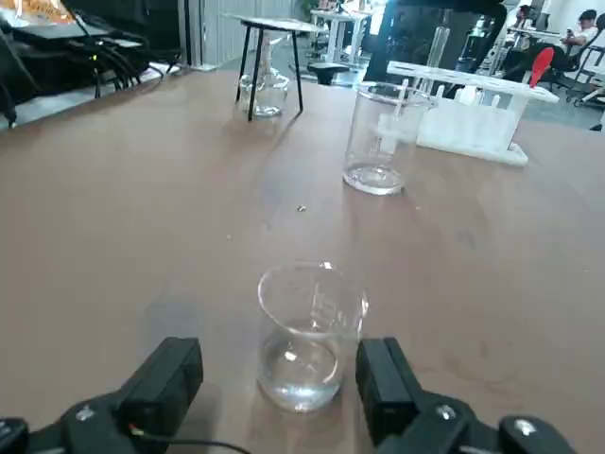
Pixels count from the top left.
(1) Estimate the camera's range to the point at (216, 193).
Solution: That's 352 mm.
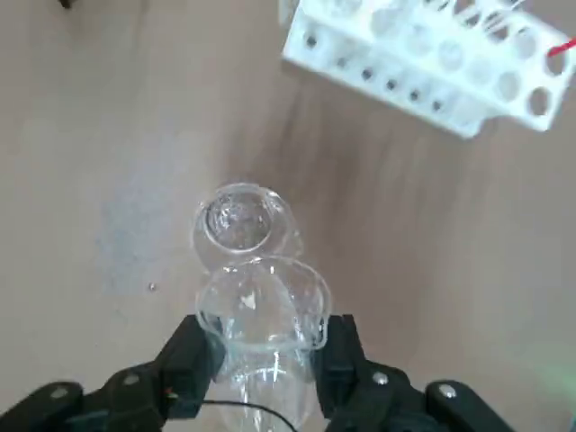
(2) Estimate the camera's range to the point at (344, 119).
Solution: That's 348 mm.
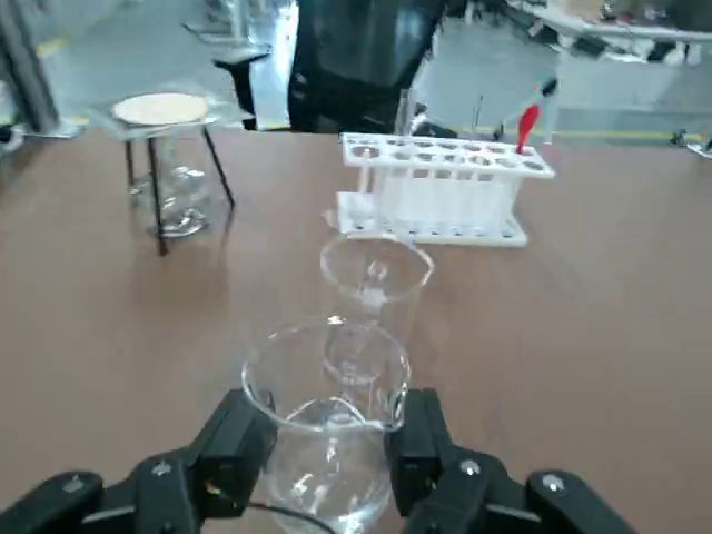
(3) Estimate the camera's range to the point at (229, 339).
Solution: That's 362 mm.
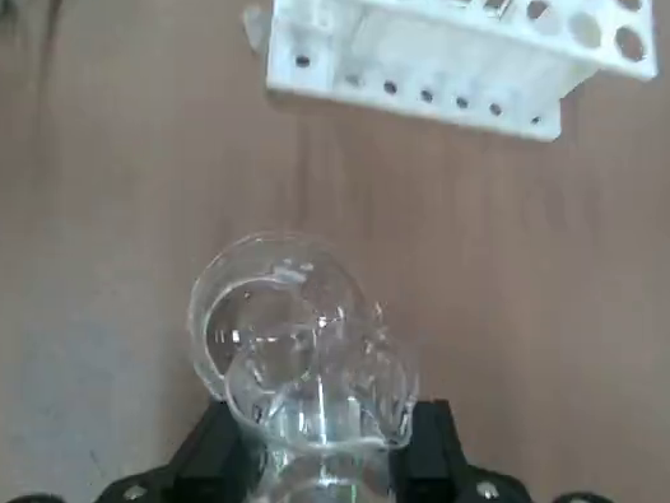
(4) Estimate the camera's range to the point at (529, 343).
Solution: That's 334 mm.
